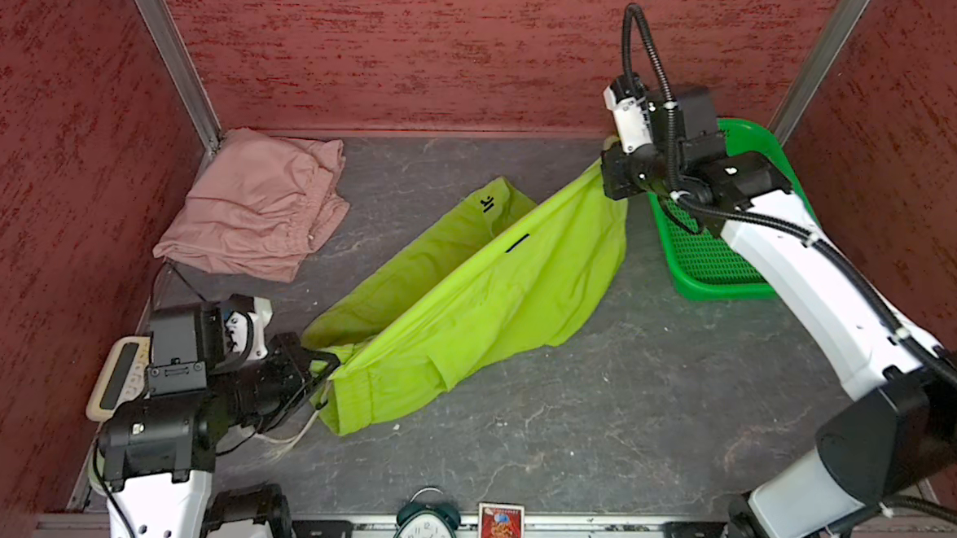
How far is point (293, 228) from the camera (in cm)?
102.6
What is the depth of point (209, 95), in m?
1.194
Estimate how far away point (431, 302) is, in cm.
72.9
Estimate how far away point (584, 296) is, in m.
0.951
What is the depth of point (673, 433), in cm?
86.5
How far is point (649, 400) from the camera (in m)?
0.889
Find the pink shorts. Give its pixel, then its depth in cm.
(264, 201), 108.6 cm
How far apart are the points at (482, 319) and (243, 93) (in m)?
0.716
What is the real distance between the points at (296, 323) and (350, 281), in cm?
11.2
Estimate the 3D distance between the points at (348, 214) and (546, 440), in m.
0.524
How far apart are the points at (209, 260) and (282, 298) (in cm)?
14.8
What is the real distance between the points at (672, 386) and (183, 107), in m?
1.031
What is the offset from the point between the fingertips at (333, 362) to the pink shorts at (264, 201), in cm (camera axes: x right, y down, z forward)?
-21.1, -19.1, 36.4
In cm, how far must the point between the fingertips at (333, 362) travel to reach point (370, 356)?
5.3
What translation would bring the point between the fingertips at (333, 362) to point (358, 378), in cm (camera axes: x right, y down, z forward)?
1.9, 4.0, 6.6
